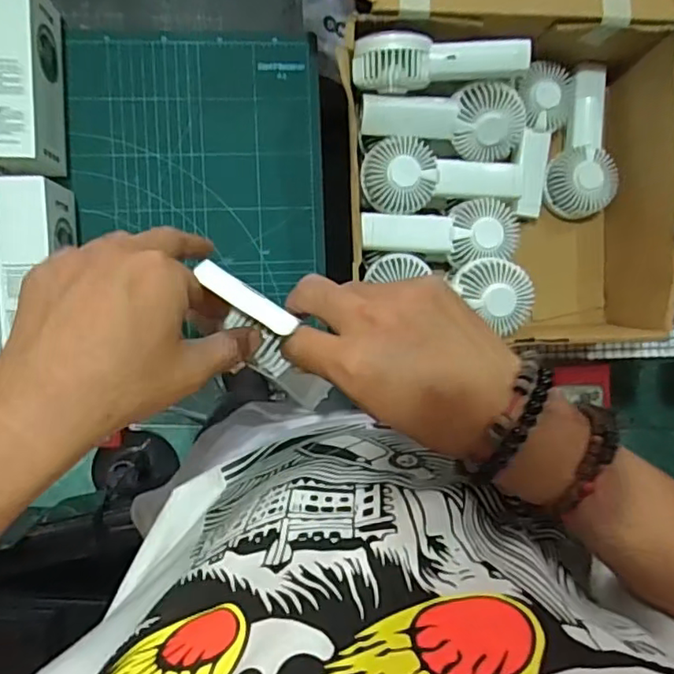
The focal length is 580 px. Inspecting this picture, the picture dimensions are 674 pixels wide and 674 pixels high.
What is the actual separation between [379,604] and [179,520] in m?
0.191

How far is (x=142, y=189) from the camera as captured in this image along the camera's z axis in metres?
0.533

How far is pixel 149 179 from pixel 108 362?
0.325 metres

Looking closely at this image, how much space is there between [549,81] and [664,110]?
0.332 ft

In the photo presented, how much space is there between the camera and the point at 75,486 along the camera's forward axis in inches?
53.93

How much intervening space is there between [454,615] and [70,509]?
126.1 cm

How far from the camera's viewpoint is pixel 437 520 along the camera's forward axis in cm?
28.8

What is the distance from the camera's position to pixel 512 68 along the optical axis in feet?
1.524

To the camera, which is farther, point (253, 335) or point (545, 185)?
point (545, 185)

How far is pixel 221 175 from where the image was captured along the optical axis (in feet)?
1.776

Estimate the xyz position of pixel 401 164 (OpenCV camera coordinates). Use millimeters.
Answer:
(54, -144, 485)

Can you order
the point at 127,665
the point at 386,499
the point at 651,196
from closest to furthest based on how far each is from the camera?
the point at 127,665
the point at 386,499
the point at 651,196

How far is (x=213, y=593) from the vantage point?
24.0 centimetres

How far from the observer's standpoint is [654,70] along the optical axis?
51.1 centimetres

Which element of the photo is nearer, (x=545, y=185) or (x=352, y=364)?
(x=352, y=364)

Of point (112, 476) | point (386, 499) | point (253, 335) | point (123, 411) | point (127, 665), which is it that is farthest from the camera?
point (112, 476)

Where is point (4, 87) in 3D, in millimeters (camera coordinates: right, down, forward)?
(-259, -194, 453)

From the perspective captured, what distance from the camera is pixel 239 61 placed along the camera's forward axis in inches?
21.11

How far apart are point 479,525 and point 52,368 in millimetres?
224

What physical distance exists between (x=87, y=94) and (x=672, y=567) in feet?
1.846

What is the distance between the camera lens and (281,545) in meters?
0.264

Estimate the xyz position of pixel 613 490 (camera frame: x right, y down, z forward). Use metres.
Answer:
(0.133, 0.074, 0.279)

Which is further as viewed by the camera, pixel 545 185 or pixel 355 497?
pixel 545 185
